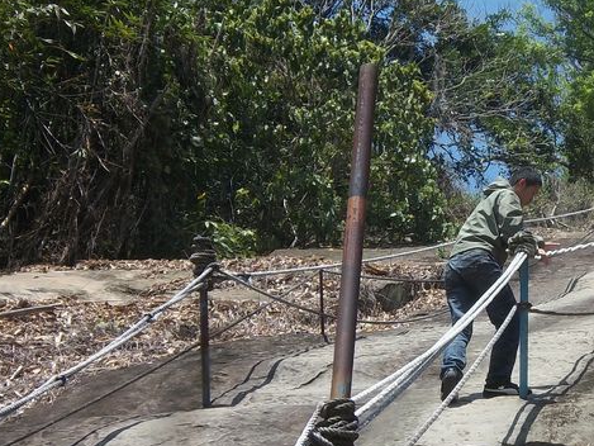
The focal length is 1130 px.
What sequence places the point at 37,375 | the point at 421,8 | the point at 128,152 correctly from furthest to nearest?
the point at 421,8, the point at 128,152, the point at 37,375

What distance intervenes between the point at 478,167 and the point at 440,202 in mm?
9262

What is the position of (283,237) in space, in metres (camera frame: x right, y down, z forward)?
(-0.20, 0.22, 17.25)

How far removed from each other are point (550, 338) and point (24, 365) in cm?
426

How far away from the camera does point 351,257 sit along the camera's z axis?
4.45 meters

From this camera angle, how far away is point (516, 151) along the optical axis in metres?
27.8

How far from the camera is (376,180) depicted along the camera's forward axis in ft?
58.5

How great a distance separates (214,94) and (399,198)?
11.7 ft

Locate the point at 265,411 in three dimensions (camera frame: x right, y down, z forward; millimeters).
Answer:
(-209, 1247, 7547)

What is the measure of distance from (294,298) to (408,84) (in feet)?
29.7

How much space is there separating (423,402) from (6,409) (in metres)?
2.84

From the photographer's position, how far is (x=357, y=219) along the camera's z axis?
453cm

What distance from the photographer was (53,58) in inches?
530

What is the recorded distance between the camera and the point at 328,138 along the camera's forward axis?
17372 mm

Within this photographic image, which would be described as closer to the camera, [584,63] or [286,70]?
[286,70]

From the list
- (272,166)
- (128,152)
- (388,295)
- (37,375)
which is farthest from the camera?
(272,166)

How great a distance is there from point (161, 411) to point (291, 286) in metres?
4.23

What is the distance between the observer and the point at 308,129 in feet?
56.7

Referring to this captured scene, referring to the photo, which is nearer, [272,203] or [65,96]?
[65,96]

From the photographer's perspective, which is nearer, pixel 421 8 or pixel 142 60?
pixel 142 60

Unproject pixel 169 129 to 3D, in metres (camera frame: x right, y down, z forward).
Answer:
(-1.68, -1.23, 15.49)

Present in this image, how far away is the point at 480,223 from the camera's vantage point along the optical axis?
7.68m

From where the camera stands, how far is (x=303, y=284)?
39.8 feet
